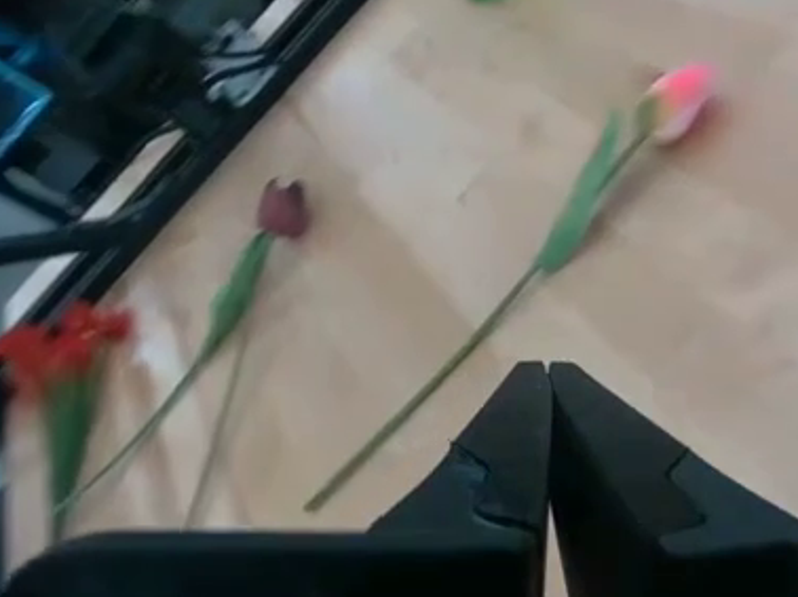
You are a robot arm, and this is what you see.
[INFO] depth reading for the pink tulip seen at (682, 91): 354mm
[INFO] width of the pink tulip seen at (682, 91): 28mm
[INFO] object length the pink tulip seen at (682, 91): 43mm
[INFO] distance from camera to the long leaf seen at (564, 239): 385mm
